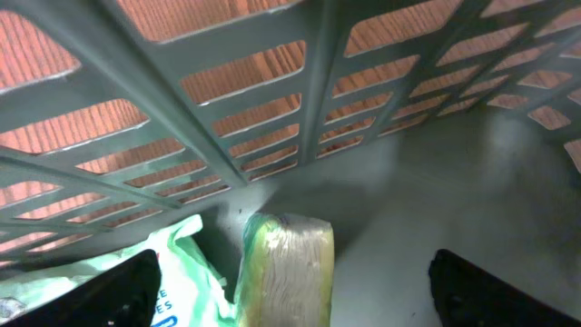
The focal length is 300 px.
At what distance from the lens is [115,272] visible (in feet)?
0.25

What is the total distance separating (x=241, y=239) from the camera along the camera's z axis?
0.548ft

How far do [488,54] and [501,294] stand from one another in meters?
0.08

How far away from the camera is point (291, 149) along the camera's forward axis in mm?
133

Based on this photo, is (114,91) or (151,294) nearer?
(114,91)

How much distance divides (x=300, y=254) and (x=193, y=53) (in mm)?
70

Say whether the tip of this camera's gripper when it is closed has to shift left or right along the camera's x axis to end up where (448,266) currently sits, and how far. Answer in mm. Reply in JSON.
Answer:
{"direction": "right", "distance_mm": 46}

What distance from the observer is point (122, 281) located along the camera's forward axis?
0.254ft

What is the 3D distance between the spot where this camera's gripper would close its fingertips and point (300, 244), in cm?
0.8

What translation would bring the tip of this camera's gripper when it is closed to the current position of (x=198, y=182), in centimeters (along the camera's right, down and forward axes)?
(-4.1, -2.6, 3.6)

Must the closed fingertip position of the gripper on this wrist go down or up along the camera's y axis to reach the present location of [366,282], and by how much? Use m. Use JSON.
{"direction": "down", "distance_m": 0.035}

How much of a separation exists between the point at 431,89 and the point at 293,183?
0.284 ft

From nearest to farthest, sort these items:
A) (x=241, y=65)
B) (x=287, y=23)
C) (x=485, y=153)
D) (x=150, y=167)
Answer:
(x=287, y=23)
(x=150, y=167)
(x=485, y=153)
(x=241, y=65)

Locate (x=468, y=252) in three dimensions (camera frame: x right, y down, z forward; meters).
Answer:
(0.105, 0.052, 0.174)

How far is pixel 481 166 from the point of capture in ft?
0.59

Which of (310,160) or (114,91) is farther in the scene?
(310,160)

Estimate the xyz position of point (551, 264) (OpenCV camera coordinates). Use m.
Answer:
(0.153, 0.060, 0.173)

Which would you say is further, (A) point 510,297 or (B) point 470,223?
(B) point 470,223

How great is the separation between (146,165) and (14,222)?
0.166ft

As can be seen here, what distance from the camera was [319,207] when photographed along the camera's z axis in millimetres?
172

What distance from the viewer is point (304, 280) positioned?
0.10 meters

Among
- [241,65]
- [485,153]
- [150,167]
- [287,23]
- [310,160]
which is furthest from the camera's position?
[241,65]

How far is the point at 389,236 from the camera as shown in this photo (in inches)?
6.81

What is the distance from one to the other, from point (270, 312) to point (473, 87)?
13.0 cm

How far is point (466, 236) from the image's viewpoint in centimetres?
17.5

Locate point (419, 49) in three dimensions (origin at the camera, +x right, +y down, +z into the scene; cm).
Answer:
(3.5, -3.1, 8.0)

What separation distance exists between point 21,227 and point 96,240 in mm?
54
